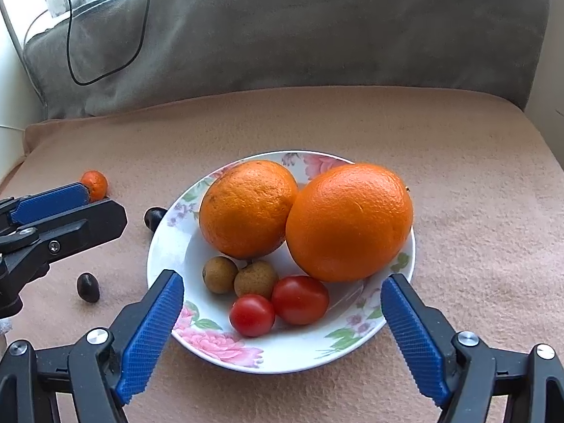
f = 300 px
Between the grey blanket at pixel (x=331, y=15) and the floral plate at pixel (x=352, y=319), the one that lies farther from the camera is the grey blanket.
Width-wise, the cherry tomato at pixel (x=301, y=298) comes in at 3 centimeters.
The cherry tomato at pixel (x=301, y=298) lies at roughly 16 centimeters from the camera.
